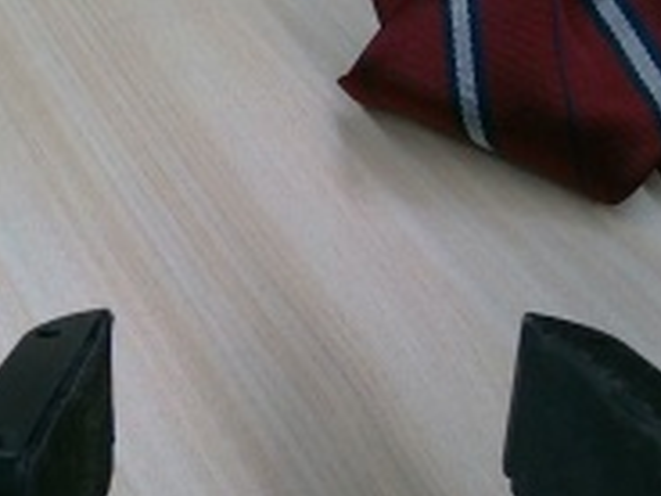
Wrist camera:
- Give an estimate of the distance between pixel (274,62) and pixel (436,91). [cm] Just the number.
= 4.8
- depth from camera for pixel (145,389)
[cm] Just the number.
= 16.7
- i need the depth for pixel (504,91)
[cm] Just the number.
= 16.3
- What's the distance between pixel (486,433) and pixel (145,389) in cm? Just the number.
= 7.3
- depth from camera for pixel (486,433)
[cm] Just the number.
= 16.3
